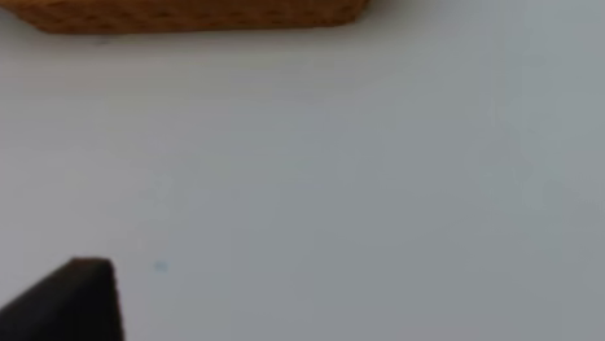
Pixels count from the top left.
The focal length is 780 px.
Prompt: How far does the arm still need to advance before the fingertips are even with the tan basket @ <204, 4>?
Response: 395mm

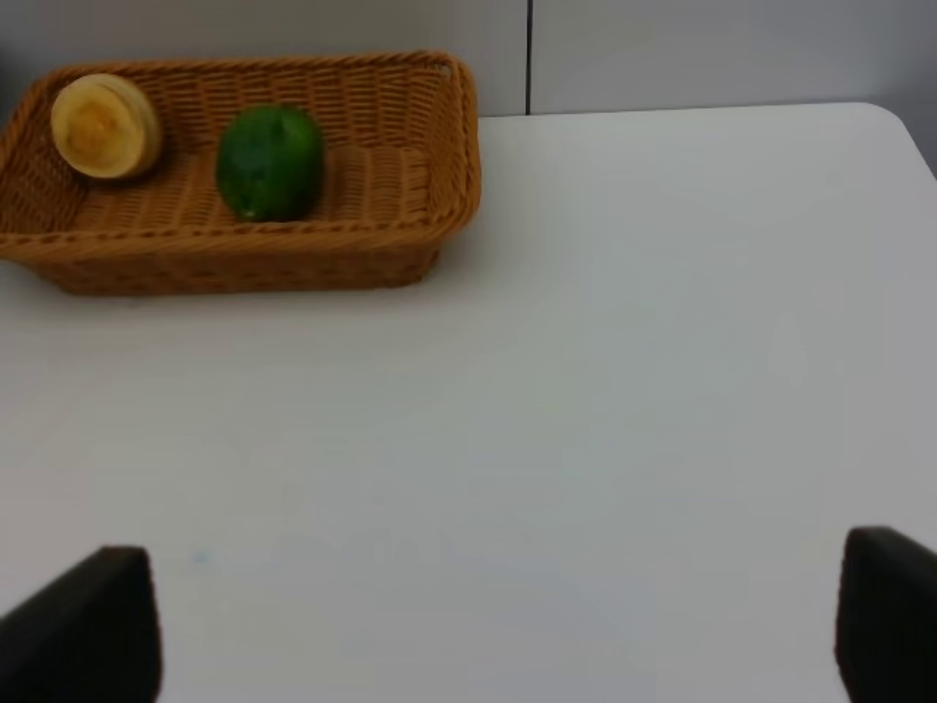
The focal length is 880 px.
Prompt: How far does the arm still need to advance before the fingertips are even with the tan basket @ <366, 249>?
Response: 375mm

